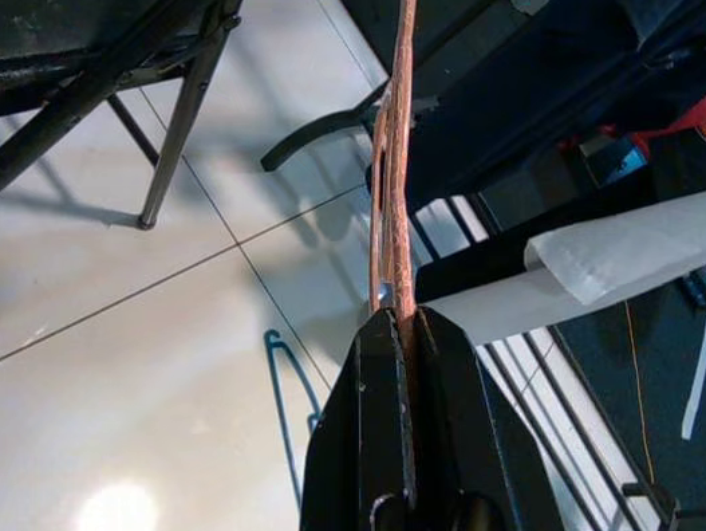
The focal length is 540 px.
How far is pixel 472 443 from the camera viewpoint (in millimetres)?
68

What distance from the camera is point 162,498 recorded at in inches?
29.22

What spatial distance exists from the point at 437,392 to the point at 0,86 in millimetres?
386

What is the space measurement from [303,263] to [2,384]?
0.526 metres

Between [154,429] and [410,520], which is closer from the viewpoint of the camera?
[410,520]

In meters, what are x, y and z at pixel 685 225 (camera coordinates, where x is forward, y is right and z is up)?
(0.629, 0.396, 0.047)

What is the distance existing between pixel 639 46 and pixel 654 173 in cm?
22.0

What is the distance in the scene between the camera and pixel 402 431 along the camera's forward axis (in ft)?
0.229

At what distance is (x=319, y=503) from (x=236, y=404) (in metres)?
0.828

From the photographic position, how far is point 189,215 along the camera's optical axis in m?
0.905

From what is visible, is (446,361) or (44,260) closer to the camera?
(446,361)

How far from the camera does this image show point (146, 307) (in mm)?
811

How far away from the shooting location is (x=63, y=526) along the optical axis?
66.2 centimetres

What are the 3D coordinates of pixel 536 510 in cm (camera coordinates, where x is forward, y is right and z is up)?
(6.5, 2.2, -2.9)

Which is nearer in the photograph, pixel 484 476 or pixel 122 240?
pixel 484 476

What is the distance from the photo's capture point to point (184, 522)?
74.9 centimetres

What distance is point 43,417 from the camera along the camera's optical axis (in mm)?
688
